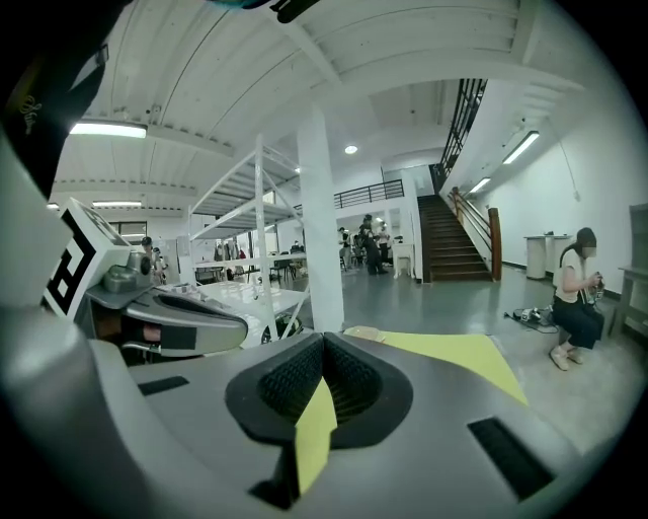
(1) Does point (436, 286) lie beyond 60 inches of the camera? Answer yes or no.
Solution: Yes
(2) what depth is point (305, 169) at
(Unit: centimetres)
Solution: 134.6 centimetres
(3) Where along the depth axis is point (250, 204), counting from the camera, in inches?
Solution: 41.9 inches
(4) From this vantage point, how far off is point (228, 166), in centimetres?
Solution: 235.6 centimetres
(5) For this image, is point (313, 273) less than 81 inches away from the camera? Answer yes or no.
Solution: Yes
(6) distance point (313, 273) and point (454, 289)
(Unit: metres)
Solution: 2.253 metres
